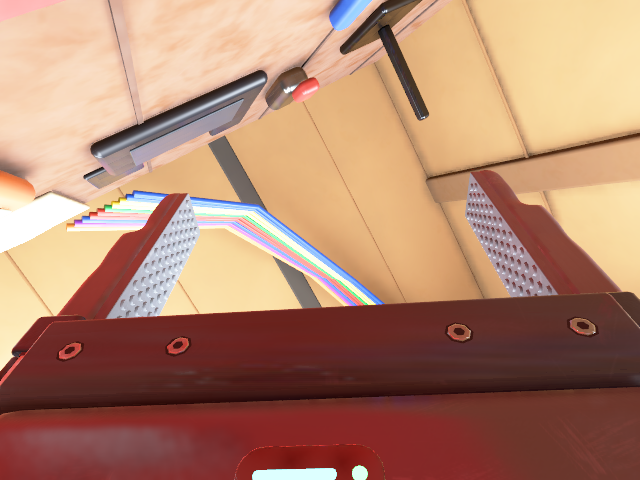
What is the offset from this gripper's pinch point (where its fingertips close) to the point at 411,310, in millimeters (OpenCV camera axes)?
(14, 28, -88)

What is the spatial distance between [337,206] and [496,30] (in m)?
0.662

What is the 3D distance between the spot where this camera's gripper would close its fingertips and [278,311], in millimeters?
90

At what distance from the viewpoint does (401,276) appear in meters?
1.449

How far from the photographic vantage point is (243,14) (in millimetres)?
311

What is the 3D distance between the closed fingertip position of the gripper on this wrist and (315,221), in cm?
116.3

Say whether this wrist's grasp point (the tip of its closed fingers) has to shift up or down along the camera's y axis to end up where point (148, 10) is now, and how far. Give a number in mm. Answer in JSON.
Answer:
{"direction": "up", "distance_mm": 121}

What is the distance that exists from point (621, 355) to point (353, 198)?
4.341ft

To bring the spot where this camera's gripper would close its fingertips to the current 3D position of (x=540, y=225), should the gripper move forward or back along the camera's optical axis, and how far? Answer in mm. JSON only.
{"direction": "back", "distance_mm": 46}

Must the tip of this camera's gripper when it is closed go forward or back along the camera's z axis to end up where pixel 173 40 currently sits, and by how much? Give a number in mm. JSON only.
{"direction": "forward", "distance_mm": 127}

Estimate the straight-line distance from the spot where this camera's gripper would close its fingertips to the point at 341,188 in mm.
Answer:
1207

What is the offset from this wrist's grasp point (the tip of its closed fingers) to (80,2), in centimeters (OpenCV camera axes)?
(-12.1, -10.3, 3.4)

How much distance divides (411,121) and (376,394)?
1448 mm

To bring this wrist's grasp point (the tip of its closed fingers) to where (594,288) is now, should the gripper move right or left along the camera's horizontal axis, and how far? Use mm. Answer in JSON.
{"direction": "right", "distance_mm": 61}

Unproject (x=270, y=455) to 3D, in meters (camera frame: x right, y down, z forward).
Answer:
(-0.007, 0.029, 0.053)

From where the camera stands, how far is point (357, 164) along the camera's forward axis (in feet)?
4.522

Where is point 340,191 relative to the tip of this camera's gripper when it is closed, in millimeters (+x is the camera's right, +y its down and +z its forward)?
(66, -150, 1193)

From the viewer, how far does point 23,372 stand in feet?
0.234

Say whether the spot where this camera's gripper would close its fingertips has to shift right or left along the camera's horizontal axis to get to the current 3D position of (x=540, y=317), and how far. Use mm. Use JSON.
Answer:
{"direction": "right", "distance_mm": 36}

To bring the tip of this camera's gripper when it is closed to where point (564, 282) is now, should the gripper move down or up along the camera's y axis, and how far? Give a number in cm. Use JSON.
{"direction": "down", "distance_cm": 2.5}
